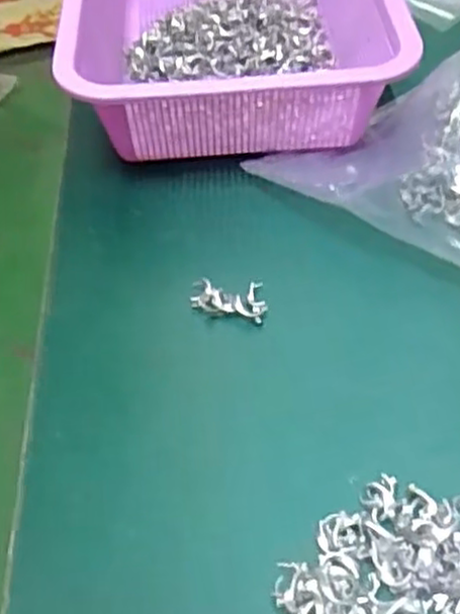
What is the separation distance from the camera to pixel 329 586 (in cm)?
31.9

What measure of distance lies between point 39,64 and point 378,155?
1.465 m

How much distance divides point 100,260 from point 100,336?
5.6cm

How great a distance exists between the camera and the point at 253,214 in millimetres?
465

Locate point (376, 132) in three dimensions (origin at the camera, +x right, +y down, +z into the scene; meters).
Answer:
(0.097, -0.116, 0.496)

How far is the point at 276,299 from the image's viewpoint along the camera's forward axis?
0.424 metres

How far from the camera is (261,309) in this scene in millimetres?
421

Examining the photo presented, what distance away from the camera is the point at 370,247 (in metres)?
0.433

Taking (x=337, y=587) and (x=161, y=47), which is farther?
(x=161, y=47)

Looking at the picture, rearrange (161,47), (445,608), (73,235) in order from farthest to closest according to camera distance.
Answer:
1. (161,47)
2. (73,235)
3. (445,608)

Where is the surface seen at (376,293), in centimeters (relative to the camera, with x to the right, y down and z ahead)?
(8.0, -0.8, 41.6)

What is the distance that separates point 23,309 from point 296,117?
1000 mm

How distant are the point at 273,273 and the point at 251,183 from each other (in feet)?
0.235

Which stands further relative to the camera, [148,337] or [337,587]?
[148,337]

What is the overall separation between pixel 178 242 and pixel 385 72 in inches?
6.20

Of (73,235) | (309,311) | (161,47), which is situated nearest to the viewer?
(309,311)

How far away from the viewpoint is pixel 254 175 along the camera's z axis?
47.2 centimetres

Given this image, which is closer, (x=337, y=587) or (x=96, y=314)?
(x=337, y=587)

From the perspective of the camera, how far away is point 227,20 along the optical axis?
554 millimetres

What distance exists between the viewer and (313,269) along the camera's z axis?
429 mm

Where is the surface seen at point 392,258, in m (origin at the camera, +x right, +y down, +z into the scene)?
(0.092, -0.028, 0.429)

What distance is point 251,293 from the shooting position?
42.4 cm

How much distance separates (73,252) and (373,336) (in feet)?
0.617
